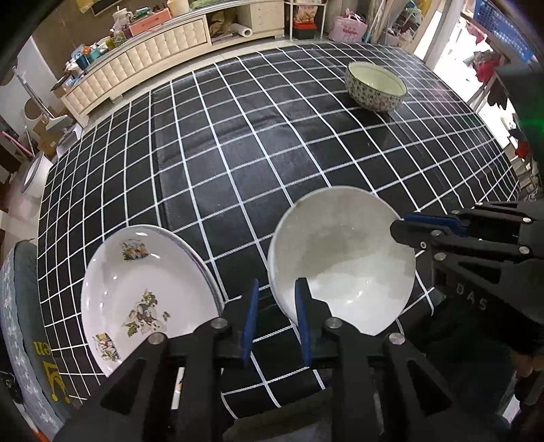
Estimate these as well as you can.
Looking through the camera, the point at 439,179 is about 234 mm away.
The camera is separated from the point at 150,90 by 309 mm.
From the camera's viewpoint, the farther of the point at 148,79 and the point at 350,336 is the point at 148,79.
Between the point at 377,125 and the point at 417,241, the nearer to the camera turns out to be the point at 417,241.
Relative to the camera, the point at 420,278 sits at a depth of 191 mm.
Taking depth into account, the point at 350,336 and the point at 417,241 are 89 mm apart.
